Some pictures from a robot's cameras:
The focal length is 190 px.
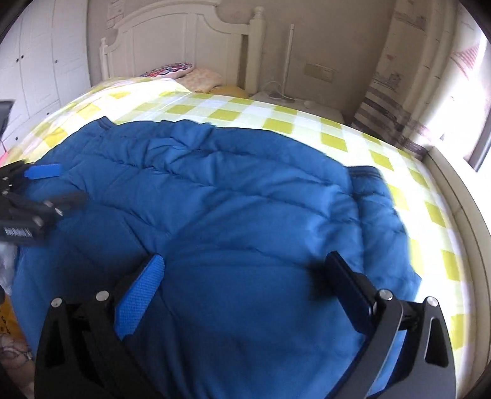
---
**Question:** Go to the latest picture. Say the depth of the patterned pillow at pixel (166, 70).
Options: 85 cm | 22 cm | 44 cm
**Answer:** 85 cm

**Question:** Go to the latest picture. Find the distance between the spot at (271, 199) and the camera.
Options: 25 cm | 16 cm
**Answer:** 16 cm

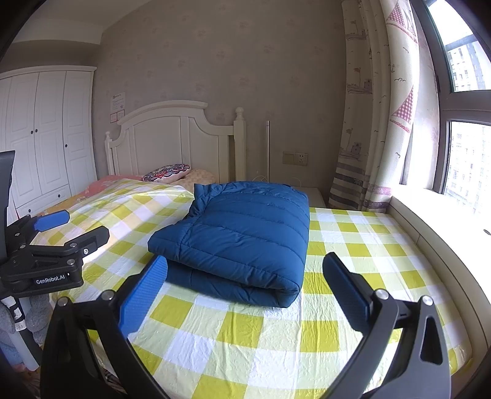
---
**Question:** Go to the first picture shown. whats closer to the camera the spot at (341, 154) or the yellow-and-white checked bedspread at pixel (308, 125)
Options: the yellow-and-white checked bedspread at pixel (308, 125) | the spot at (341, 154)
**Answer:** the spot at (341, 154)

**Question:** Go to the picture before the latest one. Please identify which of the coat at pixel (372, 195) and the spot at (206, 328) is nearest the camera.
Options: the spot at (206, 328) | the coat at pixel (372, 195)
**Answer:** the spot at (206, 328)

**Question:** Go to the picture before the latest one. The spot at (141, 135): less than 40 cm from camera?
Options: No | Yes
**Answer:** Yes

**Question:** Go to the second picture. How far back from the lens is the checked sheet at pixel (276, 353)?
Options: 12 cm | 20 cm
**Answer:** 20 cm

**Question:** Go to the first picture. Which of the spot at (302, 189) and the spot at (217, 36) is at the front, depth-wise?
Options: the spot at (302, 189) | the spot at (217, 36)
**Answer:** the spot at (302, 189)

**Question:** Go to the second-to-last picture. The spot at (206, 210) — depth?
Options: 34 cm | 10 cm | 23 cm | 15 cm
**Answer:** 15 cm

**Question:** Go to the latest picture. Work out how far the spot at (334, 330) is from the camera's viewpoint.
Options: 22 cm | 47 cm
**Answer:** 22 cm

